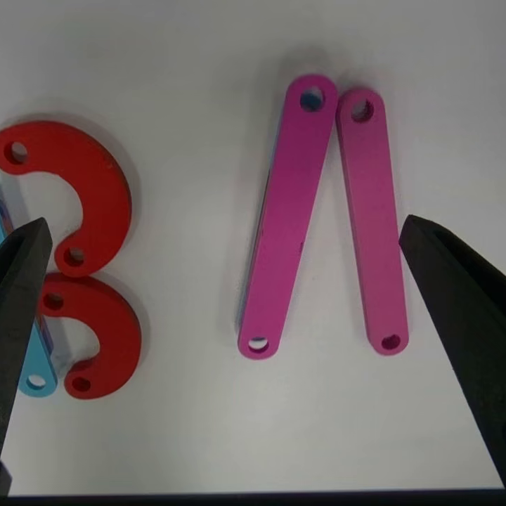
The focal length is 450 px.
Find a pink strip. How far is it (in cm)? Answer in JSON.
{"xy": [303, 134], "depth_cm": 17.6}
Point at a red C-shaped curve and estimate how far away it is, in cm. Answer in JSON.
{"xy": [63, 153], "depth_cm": 18.3}
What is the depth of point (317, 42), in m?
0.172
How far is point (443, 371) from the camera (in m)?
0.233
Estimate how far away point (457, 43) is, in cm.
17.2
